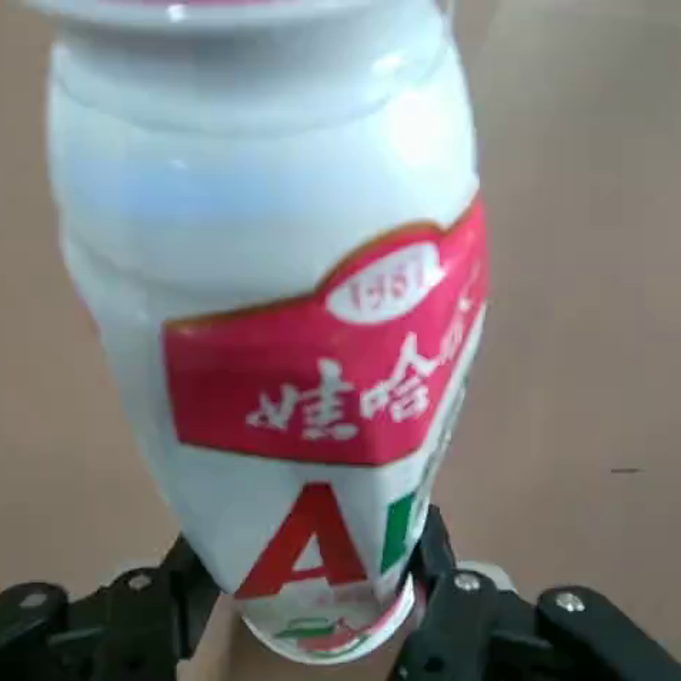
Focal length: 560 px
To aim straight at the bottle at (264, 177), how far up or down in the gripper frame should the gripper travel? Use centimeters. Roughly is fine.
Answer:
Up by 8 centimeters.
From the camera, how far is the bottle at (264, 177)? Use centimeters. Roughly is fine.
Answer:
About 5 centimeters.
